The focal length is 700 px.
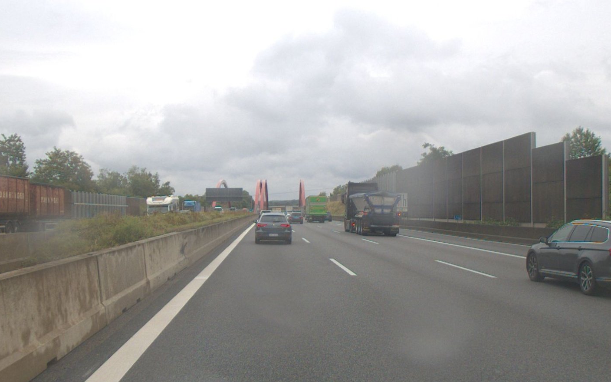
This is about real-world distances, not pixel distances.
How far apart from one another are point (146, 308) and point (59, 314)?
3.91 m

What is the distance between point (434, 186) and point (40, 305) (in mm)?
63226

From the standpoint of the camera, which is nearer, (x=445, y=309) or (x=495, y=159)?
(x=445, y=309)

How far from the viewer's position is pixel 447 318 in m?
10.4

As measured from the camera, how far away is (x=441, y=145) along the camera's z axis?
76850 mm

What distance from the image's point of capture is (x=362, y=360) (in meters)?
7.44

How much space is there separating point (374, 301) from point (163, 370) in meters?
6.06

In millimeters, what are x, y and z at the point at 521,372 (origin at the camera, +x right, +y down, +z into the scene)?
(2102, 1682, 6858)

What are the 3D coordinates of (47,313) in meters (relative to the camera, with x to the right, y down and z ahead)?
(-2.50, 1.13, 6.68)

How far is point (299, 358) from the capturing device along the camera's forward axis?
7.24m

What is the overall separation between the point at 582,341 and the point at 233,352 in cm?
428

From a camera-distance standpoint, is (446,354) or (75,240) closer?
(446,354)

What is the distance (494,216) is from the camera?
50.1 metres

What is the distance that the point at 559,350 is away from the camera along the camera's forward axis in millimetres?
8100

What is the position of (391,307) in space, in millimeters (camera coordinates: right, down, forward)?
(1378, 1785, 11228)

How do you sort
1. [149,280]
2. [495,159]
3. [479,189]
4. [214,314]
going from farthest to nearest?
[479,189] > [495,159] > [149,280] > [214,314]

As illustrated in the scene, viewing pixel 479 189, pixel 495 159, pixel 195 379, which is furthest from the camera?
pixel 479 189

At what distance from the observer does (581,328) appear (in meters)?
9.70

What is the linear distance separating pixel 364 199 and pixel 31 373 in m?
43.8

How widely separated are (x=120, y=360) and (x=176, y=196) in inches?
2372

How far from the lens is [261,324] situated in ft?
31.2

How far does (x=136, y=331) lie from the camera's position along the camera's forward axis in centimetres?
863

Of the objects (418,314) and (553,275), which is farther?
(553,275)
